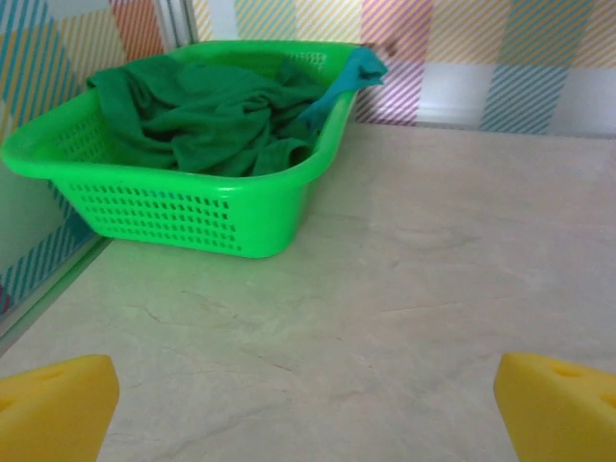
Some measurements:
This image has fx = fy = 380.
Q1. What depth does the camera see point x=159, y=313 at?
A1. Estimated at 0.279 metres.

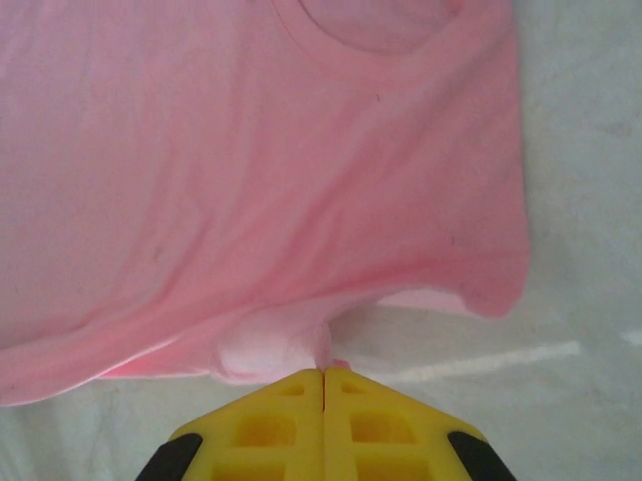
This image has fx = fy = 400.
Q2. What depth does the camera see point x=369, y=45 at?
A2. Estimated at 0.216 metres.

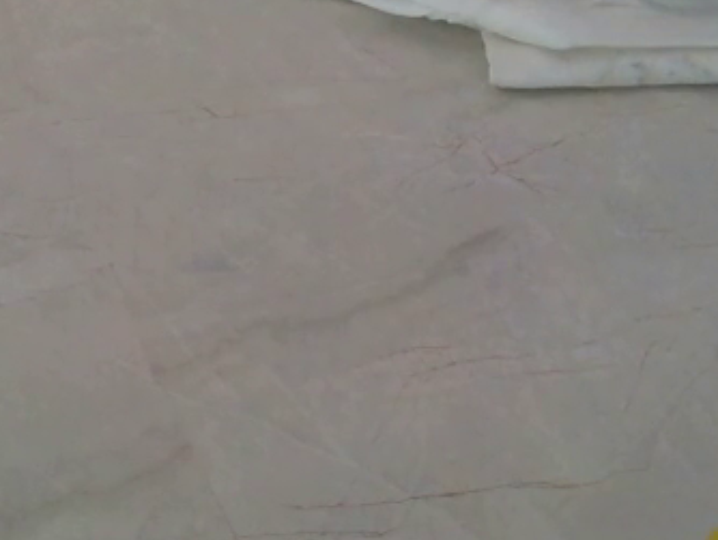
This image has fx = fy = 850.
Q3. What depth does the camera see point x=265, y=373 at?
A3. Estimated at 0.196 metres.

